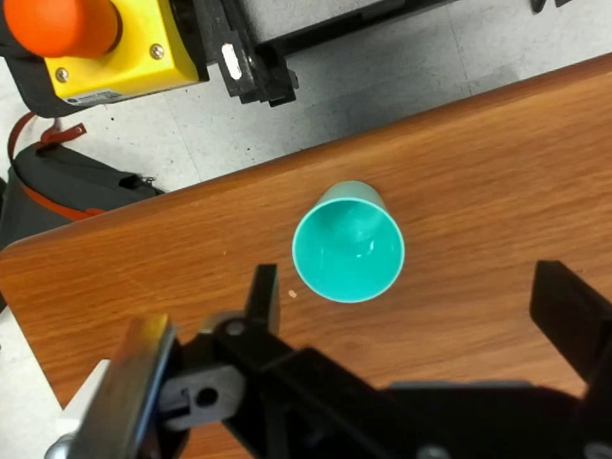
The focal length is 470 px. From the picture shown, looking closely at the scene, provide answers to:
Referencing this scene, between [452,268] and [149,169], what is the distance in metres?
0.969

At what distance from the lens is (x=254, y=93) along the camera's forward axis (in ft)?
0.916

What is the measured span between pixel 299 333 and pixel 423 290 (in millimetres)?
85

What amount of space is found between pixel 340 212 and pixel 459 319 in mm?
102

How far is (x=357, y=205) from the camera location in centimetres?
27.9

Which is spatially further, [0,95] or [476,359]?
[0,95]

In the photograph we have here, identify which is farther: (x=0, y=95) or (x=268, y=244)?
(x=0, y=95)

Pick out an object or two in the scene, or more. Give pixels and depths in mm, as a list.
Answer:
- small round teal plastic cup [349, 245]: 283 mm

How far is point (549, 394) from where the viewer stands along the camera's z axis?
3.61 inches

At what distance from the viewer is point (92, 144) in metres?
1.125

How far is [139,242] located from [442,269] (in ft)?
0.629

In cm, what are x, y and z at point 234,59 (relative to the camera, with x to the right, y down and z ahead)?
(-4.0, -9.6, 26.6)

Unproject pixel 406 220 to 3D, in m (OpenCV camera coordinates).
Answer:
(0.061, -0.006, 0.279)

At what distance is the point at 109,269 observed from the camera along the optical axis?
312 mm

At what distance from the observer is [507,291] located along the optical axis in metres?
0.283

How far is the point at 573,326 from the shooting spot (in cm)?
13.3

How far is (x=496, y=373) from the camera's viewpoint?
0.298 m
